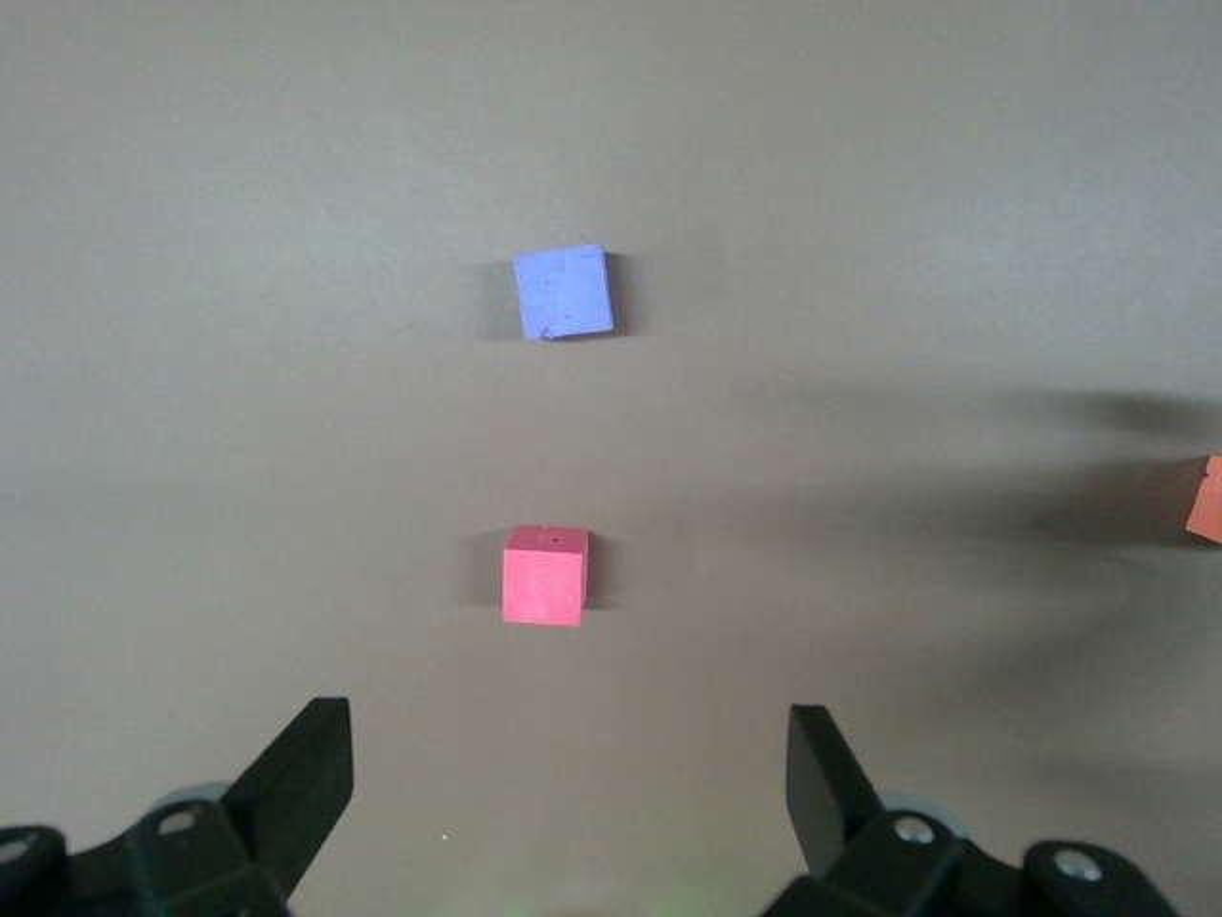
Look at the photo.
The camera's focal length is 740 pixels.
[request] Would a 11 centimetres slot accommodate the pinkish-red block at (545, 554) widthwise? Yes or no?
[reply] yes
[request] how wide would u say the purple-blue block at (562, 281) is
In centimetres, please.
[reply] 6.1
[request] Guess how far the purple-blue block at (562, 281) is from the lens. In centimetres, please.
[reply] 51.1
